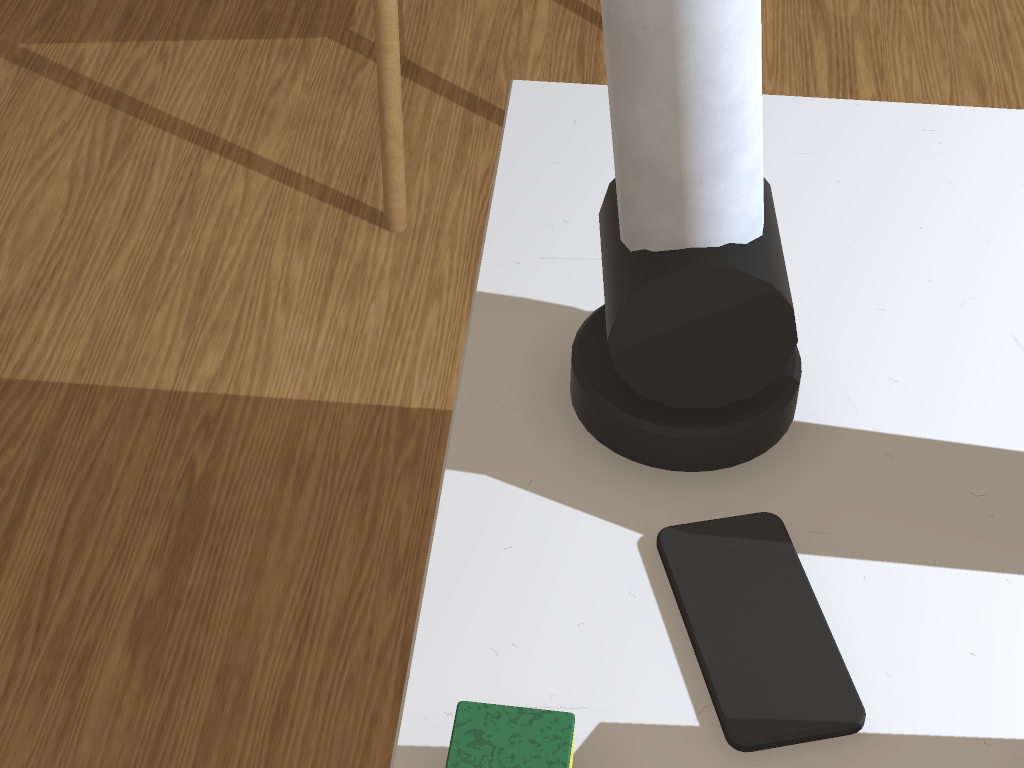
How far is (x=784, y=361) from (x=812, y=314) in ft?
0.53

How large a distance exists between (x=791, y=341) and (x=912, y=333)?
180mm

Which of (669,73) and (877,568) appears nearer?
(669,73)

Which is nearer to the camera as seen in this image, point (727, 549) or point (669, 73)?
point (669, 73)

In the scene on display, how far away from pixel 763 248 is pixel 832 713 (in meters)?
0.25

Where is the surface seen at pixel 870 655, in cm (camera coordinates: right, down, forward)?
(18.9, 14.3, 93.1)

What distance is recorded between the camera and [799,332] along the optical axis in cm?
112.1

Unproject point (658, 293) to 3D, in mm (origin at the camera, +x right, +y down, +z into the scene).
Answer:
(79, -49, 948)

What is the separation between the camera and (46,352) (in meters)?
2.05

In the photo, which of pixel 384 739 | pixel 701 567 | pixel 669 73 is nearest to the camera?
pixel 669 73

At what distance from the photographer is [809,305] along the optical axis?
114.1 centimetres

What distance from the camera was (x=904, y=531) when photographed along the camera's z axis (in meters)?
1.00

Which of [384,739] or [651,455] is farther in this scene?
[384,739]

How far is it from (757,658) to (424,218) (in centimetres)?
138.8

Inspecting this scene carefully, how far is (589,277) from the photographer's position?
116.0cm

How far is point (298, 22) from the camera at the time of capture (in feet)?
8.47

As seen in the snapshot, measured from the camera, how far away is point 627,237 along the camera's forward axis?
974 mm

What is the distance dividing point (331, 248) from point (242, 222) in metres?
0.13

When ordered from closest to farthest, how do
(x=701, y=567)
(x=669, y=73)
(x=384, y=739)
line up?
(x=669, y=73) < (x=701, y=567) < (x=384, y=739)

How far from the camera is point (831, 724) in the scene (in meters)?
0.89

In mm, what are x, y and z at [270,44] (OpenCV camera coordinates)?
(-348, -489, 2539)

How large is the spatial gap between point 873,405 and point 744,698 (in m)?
0.25

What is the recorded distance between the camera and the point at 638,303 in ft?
3.12
